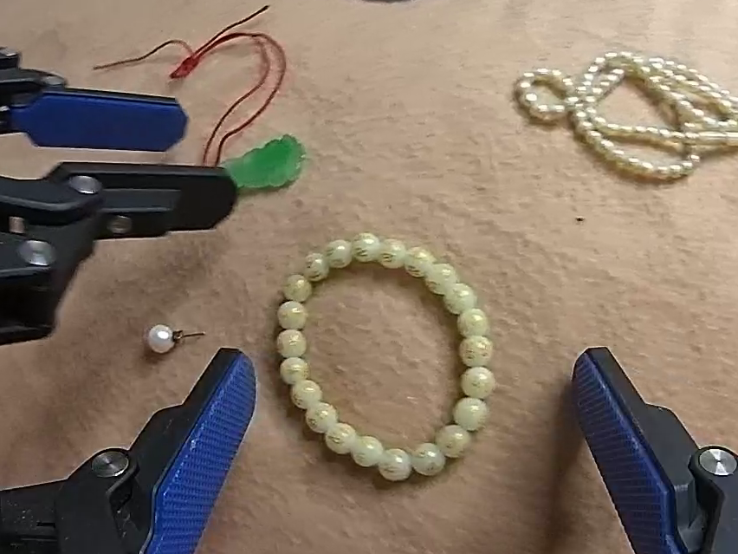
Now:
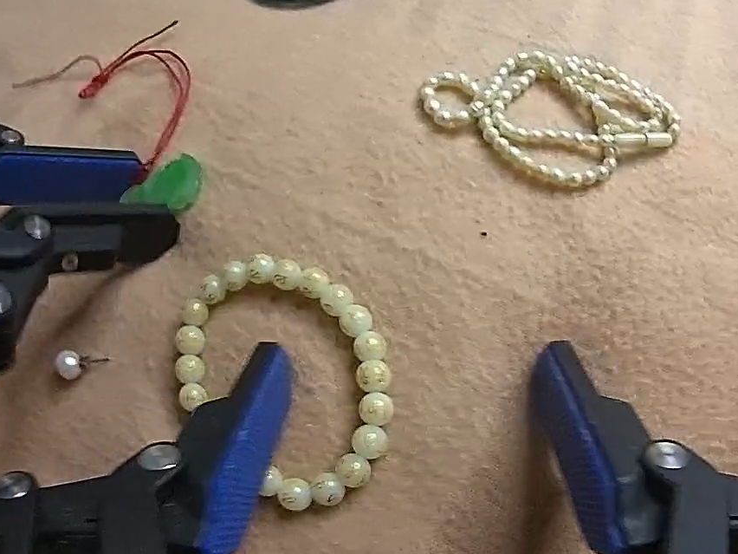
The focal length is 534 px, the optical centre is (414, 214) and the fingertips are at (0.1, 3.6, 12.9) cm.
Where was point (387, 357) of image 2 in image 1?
[489, 333]
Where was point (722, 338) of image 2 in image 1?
out of view
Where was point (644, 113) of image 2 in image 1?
[723, 113]
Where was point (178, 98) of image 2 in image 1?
[272, 80]
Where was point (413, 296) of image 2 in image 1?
[513, 276]
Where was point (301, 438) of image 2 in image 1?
[400, 410]
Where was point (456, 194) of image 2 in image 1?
[554, 182]
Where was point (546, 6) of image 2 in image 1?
[629, 8]
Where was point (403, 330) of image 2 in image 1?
[503, 308]
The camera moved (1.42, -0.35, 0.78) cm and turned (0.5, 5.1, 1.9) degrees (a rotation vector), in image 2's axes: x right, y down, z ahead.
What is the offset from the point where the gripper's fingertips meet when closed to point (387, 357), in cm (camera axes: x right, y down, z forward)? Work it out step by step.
Match in image 1: (489, 333)
Lens distortion: small
With the camera's turn undone = (489, 333) rotated by (-0.5, -5.1, -1.9) degrees = (445, 335)
Shift in x = 445 − 387 = 58 px
Pixels from centre = 445 − 414 = 31 px
Depth = (focal length × move right − pixels from centre × move ahead) / shift = (534 × 1.42 − 31 × 0.78) / 58 = (758.28 − 24.18) / 58 = 734.1 / 58 = 12.7 cm
Right of the camera = (x − centre x) × depth / focal length = (387 − 414) × 12.7 / 534 = -0.6 cm
Down from the camera = (y − centre y) × depth / focal length = (357 − 214) × 12.7 / 534 = 3.4 cm
From the fingertips = (right, down, depth) − fingertips = (-0.6, 3.4, 12.7) − (0.1, 3.6, 12.9) = (-0.7, -0.2, -0.2) cm
Between the fingers? yes
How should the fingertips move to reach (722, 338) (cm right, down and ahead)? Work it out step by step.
Match in image 1: out of view, so can't triangulate
Depth by eye ≈ 11.4 cm
Right of the camera ≈ 7.7 cm
Down from the camera ≈ 3.1 cm
From the fingertips = (right, down, depth) − fingertips = (7.7, 3.1, 11.4) − (0.1, 3.6, 12.9) = (7.6, -0.5, -1.5) cm
Between the fingers? no
